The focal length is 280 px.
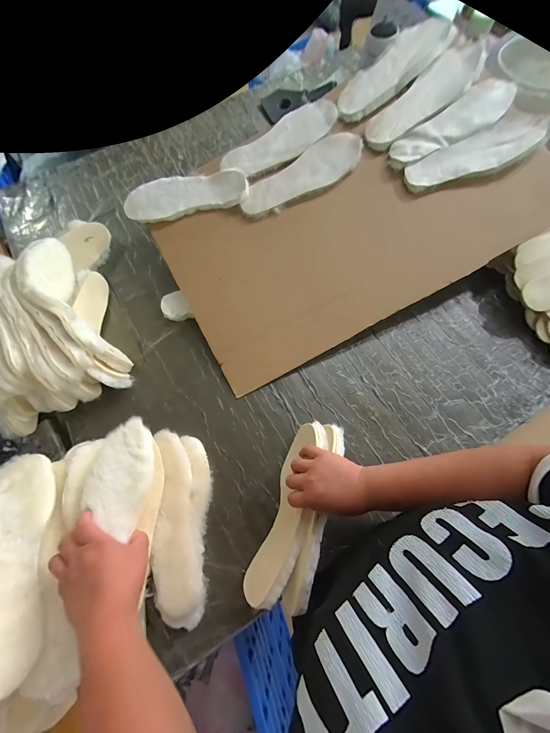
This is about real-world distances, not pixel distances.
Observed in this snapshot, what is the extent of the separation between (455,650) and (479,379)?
50.4 cm

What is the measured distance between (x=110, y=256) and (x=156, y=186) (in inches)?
8.40

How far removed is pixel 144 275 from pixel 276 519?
61.6 cm

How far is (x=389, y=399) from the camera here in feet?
1.800

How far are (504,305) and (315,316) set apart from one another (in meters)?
0.411

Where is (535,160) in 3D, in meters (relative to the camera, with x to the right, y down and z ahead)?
(0.475, -0.375, 0.511)

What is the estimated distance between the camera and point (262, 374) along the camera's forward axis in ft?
1.909

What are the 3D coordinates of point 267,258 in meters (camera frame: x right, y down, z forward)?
(-0.015, -0.223, 0.578)

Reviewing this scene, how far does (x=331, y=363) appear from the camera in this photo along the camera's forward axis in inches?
22.98

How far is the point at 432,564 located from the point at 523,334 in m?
0.573

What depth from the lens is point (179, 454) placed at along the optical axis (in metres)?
0.501

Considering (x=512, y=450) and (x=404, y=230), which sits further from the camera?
(x=404, y=230)

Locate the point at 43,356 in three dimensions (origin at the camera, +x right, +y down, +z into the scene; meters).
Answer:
(-0.359, -0.015, 0.434)

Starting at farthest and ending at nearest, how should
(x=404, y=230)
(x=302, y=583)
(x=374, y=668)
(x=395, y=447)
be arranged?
(x=404, y=230), (x=395, y=447), (x=302, y=583), (x=374, y=668)

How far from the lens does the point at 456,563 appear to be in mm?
213

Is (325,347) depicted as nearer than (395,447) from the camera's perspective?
No

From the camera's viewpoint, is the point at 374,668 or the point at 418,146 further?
the point at 418,146

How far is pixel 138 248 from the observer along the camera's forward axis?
70.7cm

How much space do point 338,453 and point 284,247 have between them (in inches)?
16.25

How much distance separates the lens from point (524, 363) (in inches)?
21.88

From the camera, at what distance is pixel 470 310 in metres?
0.604

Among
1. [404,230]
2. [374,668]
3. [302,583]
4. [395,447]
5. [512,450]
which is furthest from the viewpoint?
[404,230]

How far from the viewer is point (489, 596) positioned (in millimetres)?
186
